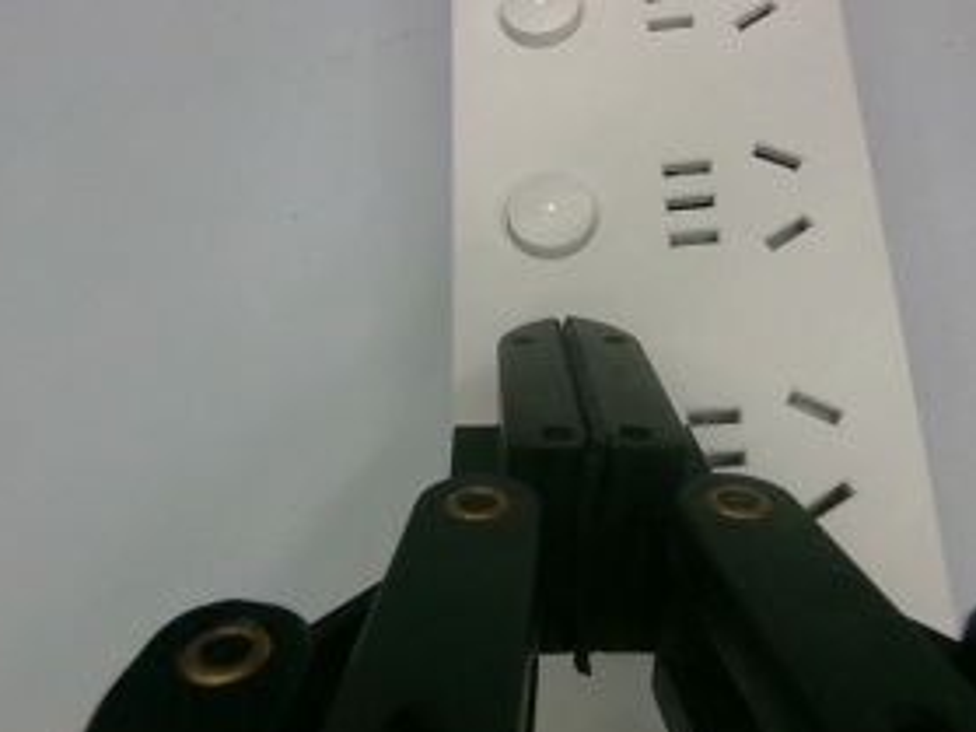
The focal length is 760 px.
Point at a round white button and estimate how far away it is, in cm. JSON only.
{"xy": [550, 204], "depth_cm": 13.0}
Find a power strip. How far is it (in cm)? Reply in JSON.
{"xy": [669, 201], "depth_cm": 12.8}
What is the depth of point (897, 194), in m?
0.155
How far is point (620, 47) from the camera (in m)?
0.138
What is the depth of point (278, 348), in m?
0.167
